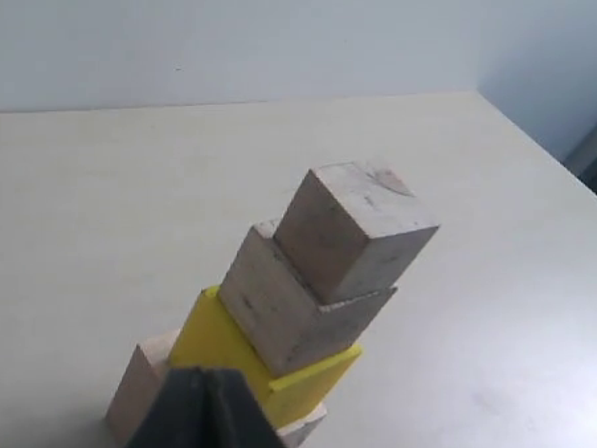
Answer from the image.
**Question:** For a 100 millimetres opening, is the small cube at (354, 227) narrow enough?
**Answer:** yep

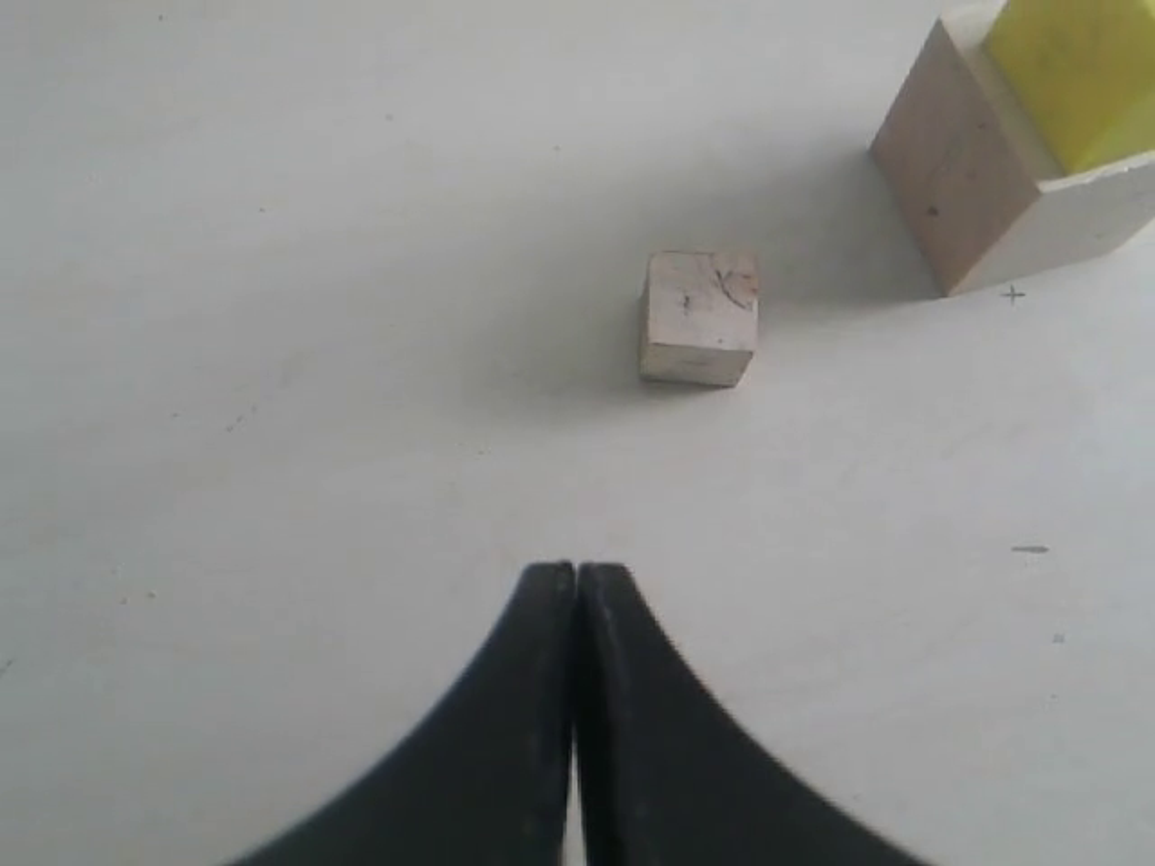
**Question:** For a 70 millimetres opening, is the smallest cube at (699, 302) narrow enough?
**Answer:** yep

